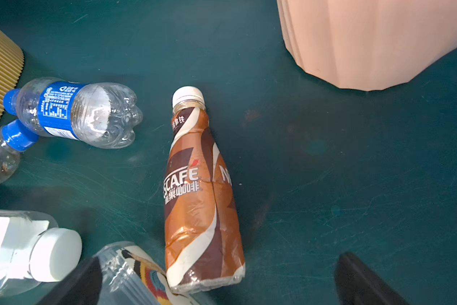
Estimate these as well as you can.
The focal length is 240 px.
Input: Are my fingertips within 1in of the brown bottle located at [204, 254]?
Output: Nope.
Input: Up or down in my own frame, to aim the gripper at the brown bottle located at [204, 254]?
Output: Down.
